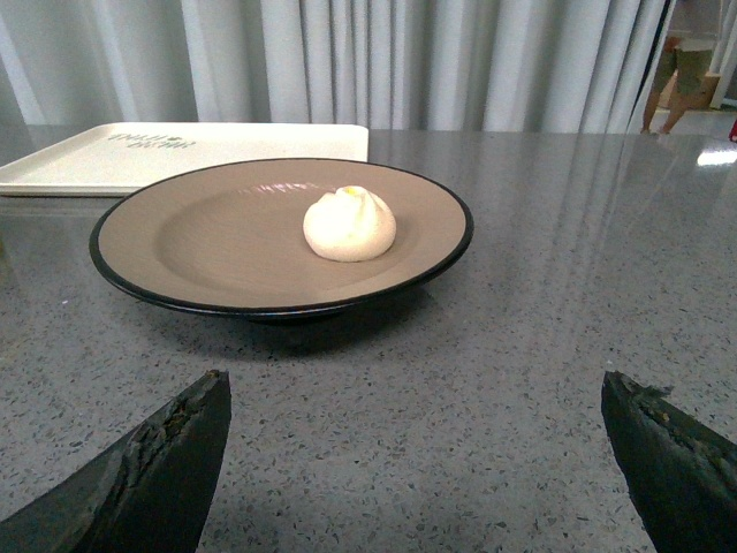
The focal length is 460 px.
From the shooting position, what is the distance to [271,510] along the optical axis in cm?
16.3

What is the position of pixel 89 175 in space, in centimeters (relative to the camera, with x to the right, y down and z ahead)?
(-30.0, -11.5, 48.9)

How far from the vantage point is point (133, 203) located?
0.953 feet

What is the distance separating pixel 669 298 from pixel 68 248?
428 mm

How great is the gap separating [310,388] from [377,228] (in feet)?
0.347

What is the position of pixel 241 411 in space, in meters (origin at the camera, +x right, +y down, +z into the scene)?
(-0.057, 0.058, 0.205)

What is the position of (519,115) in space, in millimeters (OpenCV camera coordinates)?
(230, -253, 694)

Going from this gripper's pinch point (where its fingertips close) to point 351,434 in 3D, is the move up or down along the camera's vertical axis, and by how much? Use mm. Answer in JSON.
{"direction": "down", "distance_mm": 42}

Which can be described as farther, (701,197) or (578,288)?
(701,197)

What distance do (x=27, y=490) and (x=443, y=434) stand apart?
0.162 m

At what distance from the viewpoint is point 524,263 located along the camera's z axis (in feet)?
1.089

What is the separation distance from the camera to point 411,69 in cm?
65.7

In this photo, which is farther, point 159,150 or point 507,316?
point 159,150

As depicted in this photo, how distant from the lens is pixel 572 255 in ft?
1.128

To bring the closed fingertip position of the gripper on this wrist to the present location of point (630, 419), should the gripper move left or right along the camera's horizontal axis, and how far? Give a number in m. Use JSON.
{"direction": "right", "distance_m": 0.043}

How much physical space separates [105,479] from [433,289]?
246 mm

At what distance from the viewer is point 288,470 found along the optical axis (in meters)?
0.178

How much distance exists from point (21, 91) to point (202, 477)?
83.7cm

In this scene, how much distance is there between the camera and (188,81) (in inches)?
27.54

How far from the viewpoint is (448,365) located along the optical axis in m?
0.233

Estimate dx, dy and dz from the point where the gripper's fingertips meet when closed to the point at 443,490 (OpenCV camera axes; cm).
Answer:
(2.0, 5.5, 7.1)

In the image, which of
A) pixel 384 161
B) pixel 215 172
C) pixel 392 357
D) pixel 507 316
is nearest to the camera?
pixel 392 357

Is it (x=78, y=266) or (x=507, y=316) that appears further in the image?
(x=78, y=266)

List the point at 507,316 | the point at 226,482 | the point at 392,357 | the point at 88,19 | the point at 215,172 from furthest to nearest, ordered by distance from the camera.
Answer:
the point at 88,19 > the point at 215,172 > the point at 507,316 > the point at 392,357 > the point at 226,482

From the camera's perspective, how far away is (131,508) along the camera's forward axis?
0.223ft

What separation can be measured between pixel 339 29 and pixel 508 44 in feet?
0.783

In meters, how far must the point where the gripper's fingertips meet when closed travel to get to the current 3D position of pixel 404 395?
0.118
